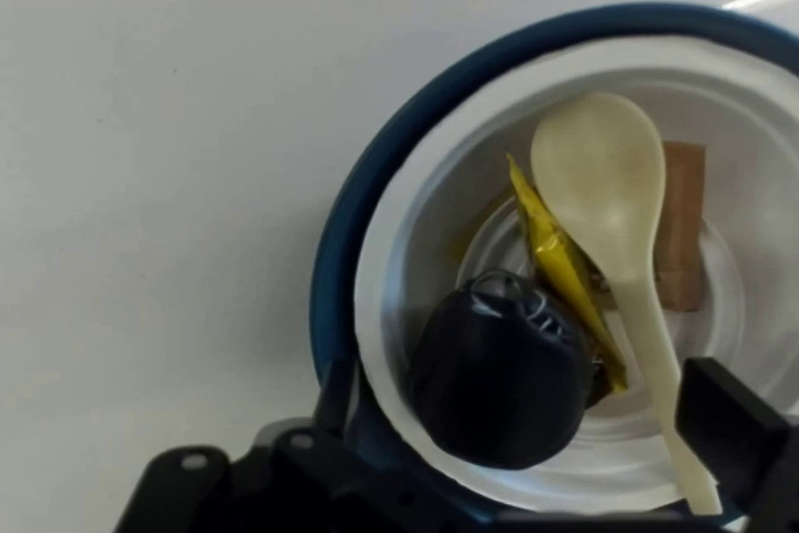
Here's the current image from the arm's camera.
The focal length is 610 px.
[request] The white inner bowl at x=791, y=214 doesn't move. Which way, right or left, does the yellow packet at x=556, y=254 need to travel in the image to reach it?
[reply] Right
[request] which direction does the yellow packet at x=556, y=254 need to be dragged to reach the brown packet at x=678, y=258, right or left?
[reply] Right
